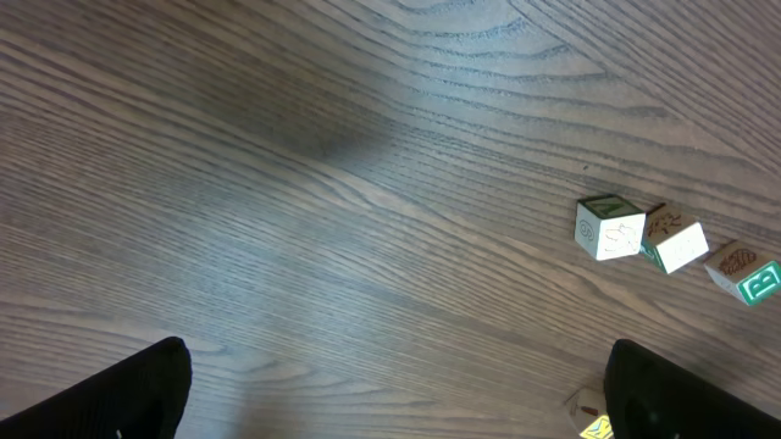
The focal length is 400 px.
How much do the fingers need to go left or right to get in line with the small wooden block located at (674,237), in inches? No need to be exact.
Answer: Right: 7 inches
How much does the wrist need to advance for the fingertips to be even with the small wooden block located at (674,237), in inches? No need to be exact.
Answer: 6 inches
